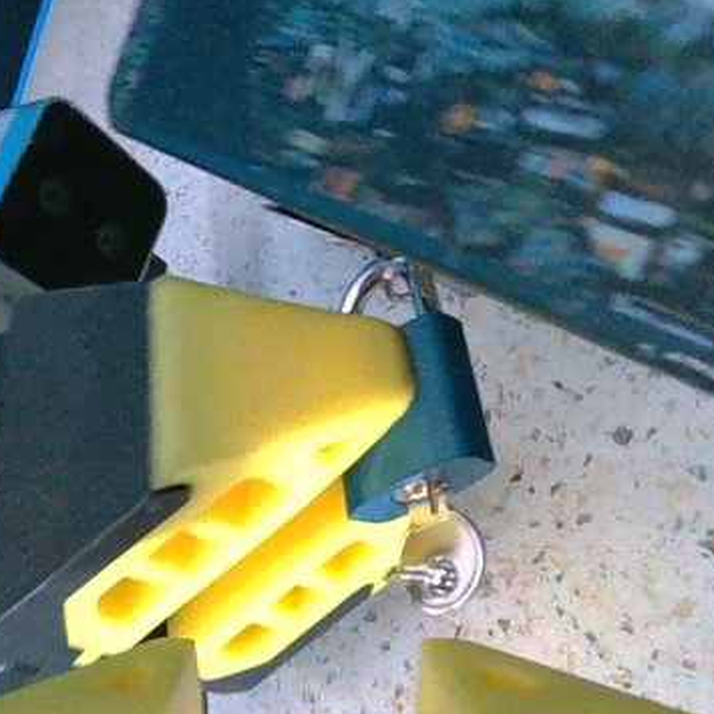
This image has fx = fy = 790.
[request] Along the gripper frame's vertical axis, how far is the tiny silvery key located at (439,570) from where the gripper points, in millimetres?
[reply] Down by 35 millimetres.
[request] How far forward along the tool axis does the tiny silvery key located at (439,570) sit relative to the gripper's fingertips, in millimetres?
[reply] Roughly 62 millimetres.
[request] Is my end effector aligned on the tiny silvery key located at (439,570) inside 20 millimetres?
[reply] No.
